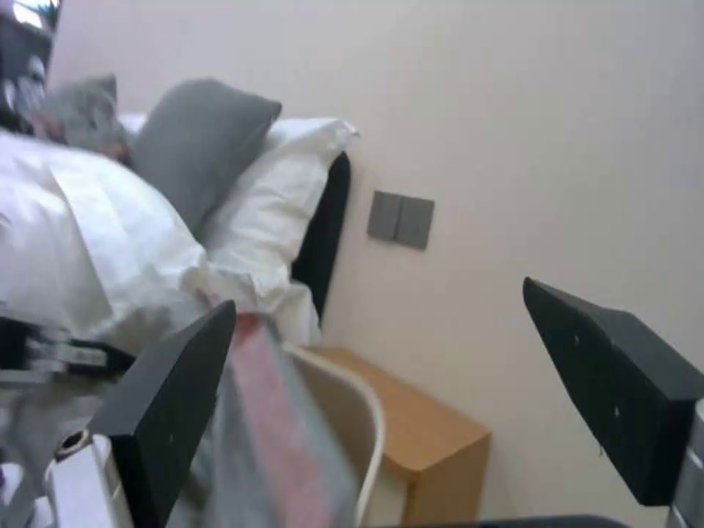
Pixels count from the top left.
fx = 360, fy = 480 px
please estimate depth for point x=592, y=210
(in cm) 63.8 cm.
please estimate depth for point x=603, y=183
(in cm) 63.2 cm.
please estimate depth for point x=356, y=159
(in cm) 99.1 cm.
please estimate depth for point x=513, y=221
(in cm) 72.1 cm.
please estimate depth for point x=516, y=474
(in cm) 66.0 cm.
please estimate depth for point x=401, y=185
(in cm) 89.3 cm.
